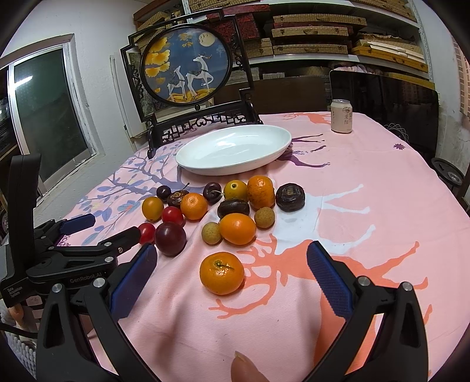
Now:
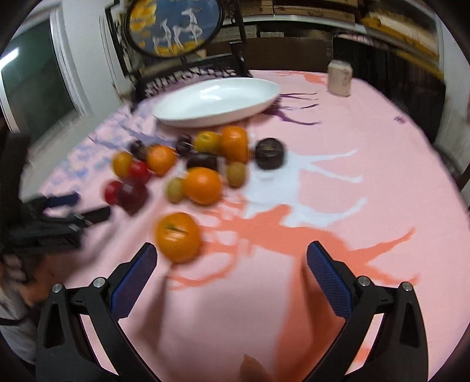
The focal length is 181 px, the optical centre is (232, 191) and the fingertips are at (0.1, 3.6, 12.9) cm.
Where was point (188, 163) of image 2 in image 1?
[219, 209]
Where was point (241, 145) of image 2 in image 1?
[266, 192]
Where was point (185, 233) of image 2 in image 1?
[231, 269]
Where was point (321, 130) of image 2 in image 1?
[331, 170]
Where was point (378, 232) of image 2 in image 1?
[387, 251]
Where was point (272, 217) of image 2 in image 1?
[299, 251]
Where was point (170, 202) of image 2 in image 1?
[207, 243]
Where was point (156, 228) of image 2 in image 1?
[200, 266]
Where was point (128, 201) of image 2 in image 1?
[166, 243]
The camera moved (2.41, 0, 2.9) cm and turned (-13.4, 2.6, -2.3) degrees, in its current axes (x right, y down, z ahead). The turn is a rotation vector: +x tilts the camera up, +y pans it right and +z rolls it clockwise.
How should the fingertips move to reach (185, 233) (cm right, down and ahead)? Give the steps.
In image 1: (231, 269)
Lens distortion: small
Without the rotation = (231, 269) rotated by (13.4, -2.6, 2.3) degrees = (221, 222)
Disparity in x = 221 - 185 = 36 px
Pixels from centre = 221 - 232 = -11 px
Depth = (focal length · move right - pixels from centre · move ahead) / disparity = (181 · 2.41 - (-11) · 2.9) / 36 = (436.21 - (-31.9)) / 36 = 468.11 / 36 = 13.0 cm
Right of the camera = (x - centre x) · depth / focal length = (185 - 232) · 13.0 / 181 = -3.4 cm
Down from the camera = (y - centre y) · depth / focal length = (233 - 191) · 13.0 / 181 = 3.0 cm
From the fingertips = (right, down, depth) - fingertips = (-3.4, 3.0, 13.0) - (0.1, 3.6, 12.9) = (-3.5, -0.6, 0.1) cm
Would closing now pinch that exact spot? maybe
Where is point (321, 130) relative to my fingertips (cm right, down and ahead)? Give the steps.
In image 1: (331, 170)
Lens distortion: too large to triangulate
Depth ≈ 24.2 cm
Right of the camera ≈ 13.7 cm
Down from the camera ≈ -9.5 cm
From the fingertips = (right, down, depth) - fingertips = (13.7, -9.5, 24.2) - (0.1, 3.6, 12.9) = (13.6, -13.1, 11.3) cm
Would closing now pinch that exact spot? no
